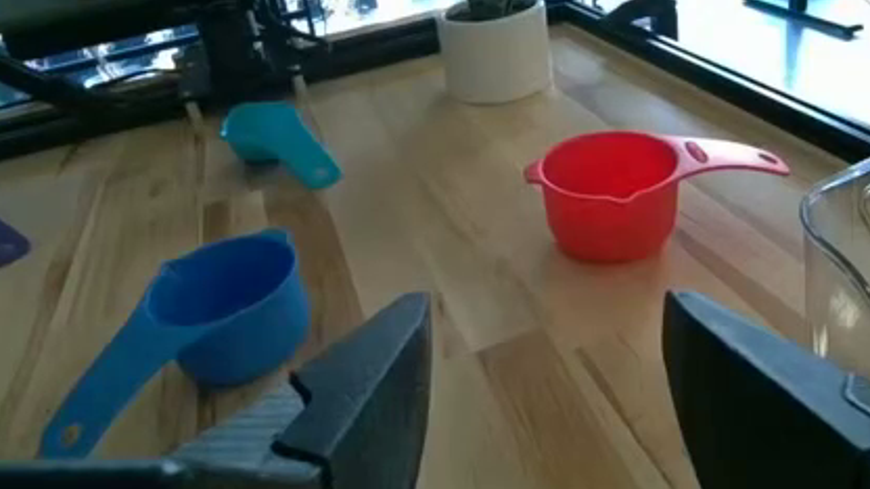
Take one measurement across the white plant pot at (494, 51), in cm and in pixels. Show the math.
True size ≈ 9.5 cm
Edge pixels: (444, 58), (549, 43)
Size in pixels = √((549 − 444)² + (58 − 43)²) = 106 px
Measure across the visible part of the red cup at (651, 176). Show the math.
True size ≈ 11.1 cm
Edge pixels: (551, 225), (724, 142)
Size in pixels = √((724 − 551)² + (225 − 142)²) = 192 px
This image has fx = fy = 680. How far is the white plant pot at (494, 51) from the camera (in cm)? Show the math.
Distance from the camera = focal length × true size ÷ size in pixels = 680 × 9.5 ÷ 106 = 60.9 cm
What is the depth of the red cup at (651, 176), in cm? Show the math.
Distance from the camera = focal length × true size ÷ size in pixels = 680 × 11.1 ÷ 192 = 39.3 cm
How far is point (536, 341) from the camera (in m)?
0.335
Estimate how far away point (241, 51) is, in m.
0.680
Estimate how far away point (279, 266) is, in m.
0.360
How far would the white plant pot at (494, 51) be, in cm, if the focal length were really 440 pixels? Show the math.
Distance from the camera = focal length × true size ÷ size in pixels = 440 × 9.5 ÷ 106 = 39.4 cm
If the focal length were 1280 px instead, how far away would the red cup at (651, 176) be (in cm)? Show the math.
Distance from the camera = focal length × true size ÷ size in pixels = 1280 × 11.1 ÷ 192 = 74.0 cm
